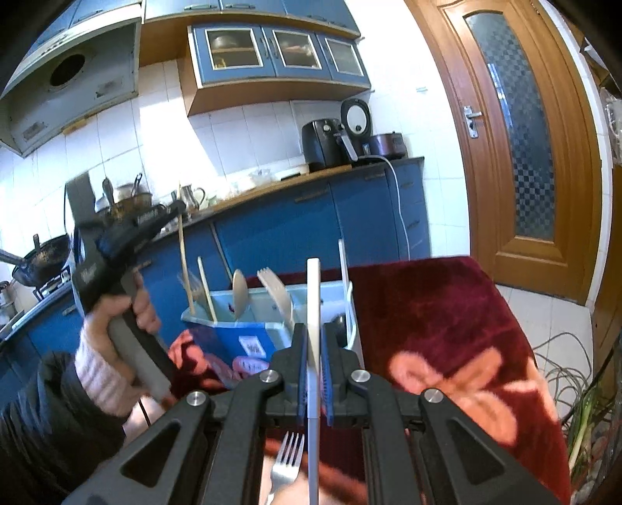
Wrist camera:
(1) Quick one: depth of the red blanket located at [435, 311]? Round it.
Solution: roughly 12 inches
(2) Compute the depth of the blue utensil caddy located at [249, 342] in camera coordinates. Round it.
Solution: roughly 8 inches
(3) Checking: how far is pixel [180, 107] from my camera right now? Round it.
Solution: roughly 34 inches
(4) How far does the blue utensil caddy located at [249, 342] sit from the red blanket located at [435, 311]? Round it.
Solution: roughly 10 inches
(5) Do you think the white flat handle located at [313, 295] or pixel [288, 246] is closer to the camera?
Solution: the white flat handle located at [313, 295]
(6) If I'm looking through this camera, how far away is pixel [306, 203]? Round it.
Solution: roughly 33 inches
